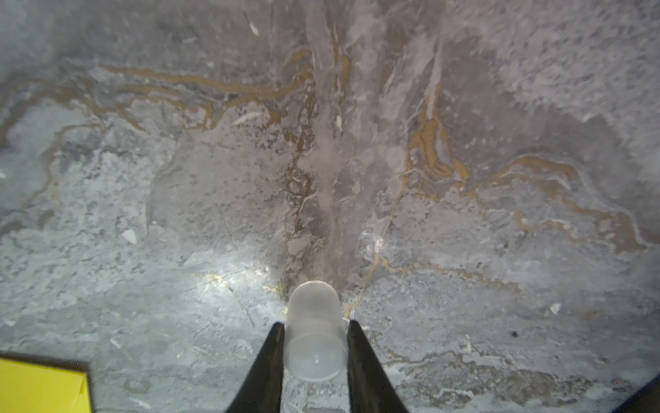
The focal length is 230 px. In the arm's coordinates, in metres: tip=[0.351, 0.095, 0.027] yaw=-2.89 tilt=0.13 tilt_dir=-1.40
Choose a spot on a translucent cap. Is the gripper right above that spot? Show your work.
Translucent cap: at (314, 321)
Where the gripper would land: (311, 334)
Gap right in the picture ~ 0.001 m
Gap up in the picture ~ 0.013 m
Picture right, in the arm's axes = (cos(yaw), sin(yaw)) = (cos(-2.89), sin(-2.89)) = (-0.969, -0.249)
Picture up, in the arm's axes = (-sin(yaw), cos(yaw)) = (0.249, -0.969)
Move = gap right * picture right + gap up * picture up = 0.001 * (-0.969, -0.249) + 0.013 * (0.249, -0.969) = (0.002, -0.013) m
New position = tip + move = (0.351, 0.095) + (0.002, -0.013) = (0.353, 0.082) m
Distance to move = sqrt(0.002**2 + (-0.013)**2) = 0.013 m
Lined up (within 0.02 m)? 0.013 < 0.02, so yes
